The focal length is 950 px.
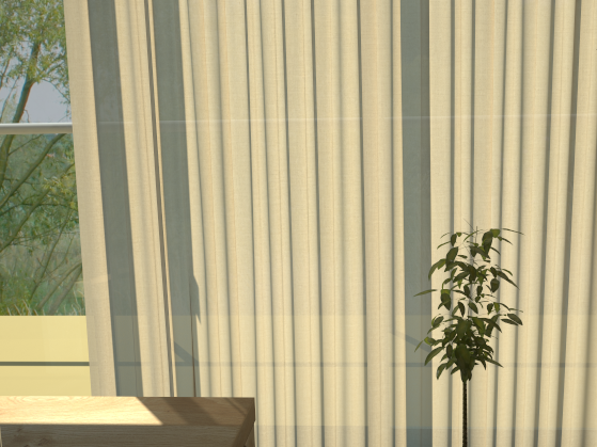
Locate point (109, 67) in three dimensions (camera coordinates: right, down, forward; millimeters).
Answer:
(-562, -465, 2866)

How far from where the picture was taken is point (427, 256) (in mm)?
2837

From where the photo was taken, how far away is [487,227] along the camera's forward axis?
280 cm

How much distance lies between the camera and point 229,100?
2.83 metres

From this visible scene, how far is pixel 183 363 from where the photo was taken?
3022 mm

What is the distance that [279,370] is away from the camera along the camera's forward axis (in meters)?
2.97

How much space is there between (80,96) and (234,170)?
1.67 ft

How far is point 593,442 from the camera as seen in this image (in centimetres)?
288

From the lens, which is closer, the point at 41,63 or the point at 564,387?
the point at 564,387

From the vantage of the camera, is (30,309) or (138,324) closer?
(138,324)

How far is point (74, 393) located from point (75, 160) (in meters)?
0.87

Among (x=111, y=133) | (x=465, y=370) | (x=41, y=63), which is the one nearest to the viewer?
(x=465, y=370)

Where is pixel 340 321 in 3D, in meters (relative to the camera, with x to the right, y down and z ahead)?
(0.13, 0.30, 2.93)

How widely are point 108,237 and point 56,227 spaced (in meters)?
0.31

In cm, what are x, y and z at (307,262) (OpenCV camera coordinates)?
(3, 12, 290)

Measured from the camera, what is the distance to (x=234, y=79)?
2829 millimetres

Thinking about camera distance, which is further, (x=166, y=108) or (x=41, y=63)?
(x=41, y=63)

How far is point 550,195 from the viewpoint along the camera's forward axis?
108 inches

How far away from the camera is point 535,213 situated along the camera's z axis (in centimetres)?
279

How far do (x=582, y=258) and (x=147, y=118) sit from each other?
1.37m

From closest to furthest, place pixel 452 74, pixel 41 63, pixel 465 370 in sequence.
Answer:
pixel 465 370 → pixel 452 74 → pixel 41 63

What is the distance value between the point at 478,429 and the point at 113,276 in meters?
1.24

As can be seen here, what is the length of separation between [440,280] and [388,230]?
221mm
